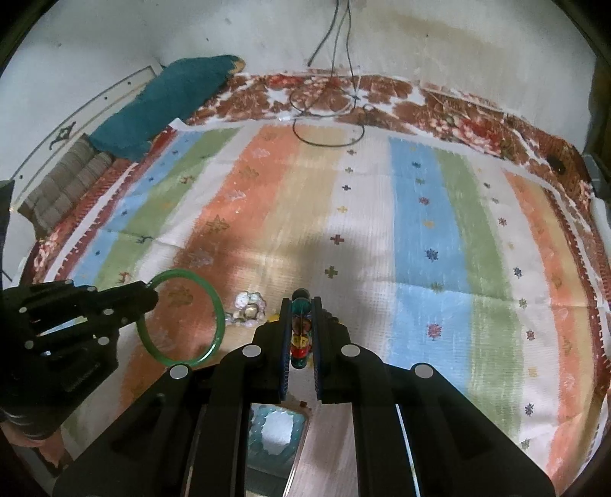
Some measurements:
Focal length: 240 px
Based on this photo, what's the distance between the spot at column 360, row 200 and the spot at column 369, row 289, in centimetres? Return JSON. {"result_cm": 16.0}
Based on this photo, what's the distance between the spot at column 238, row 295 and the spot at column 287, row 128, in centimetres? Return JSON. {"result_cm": 43.1}
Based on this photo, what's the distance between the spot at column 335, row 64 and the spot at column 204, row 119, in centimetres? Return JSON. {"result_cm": 51.4}
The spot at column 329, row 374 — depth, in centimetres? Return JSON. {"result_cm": 7.1}
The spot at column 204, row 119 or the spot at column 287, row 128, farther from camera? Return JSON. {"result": "spot at column 204, row 119"}
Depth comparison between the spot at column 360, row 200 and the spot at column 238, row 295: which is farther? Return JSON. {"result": "spot at column 360, row 200"}
